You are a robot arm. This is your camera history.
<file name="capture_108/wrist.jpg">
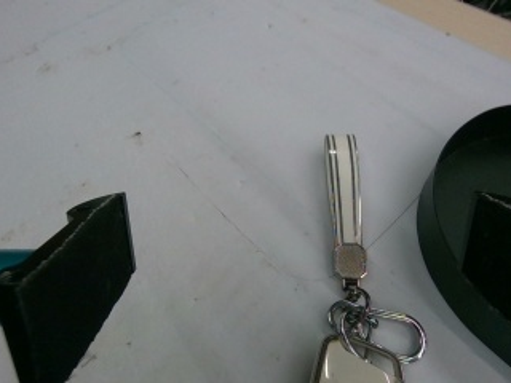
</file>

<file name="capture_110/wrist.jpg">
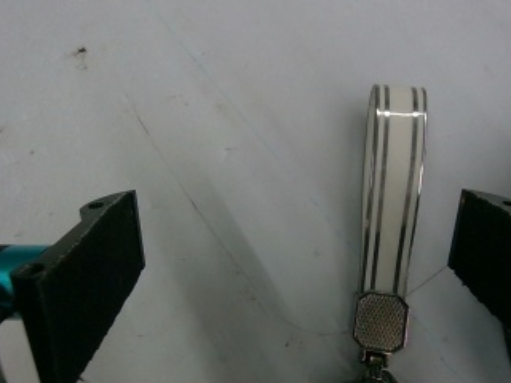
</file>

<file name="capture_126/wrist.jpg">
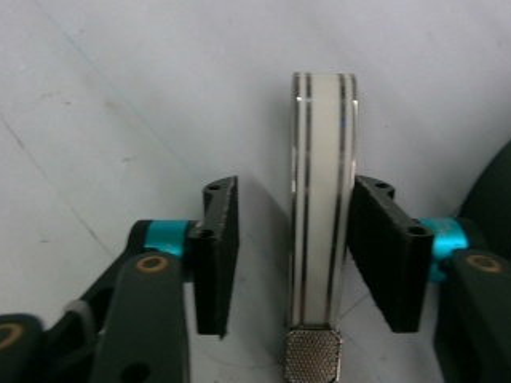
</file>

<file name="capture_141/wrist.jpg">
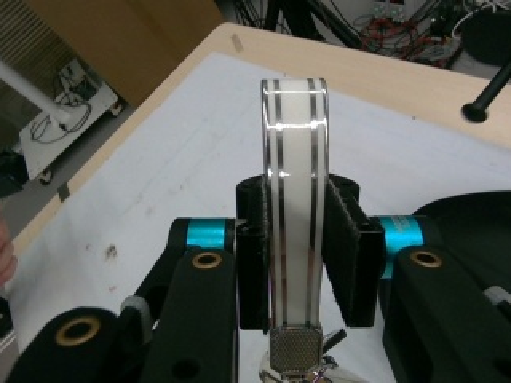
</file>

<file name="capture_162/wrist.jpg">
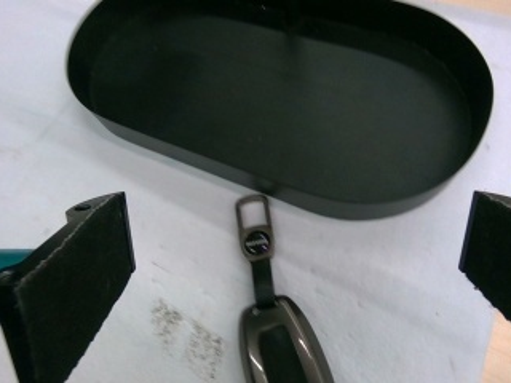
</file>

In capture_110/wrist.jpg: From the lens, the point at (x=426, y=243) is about 4.7 in away.
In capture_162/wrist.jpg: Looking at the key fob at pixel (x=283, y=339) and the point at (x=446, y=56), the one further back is the point at (x=446, y=56).
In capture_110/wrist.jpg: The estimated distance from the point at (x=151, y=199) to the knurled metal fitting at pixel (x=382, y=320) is 3.6 in.
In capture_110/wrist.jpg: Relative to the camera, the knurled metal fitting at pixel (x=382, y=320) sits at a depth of 4.2 in.
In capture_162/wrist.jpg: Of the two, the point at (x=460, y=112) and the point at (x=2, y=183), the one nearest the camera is the point at (x=460, y=112).
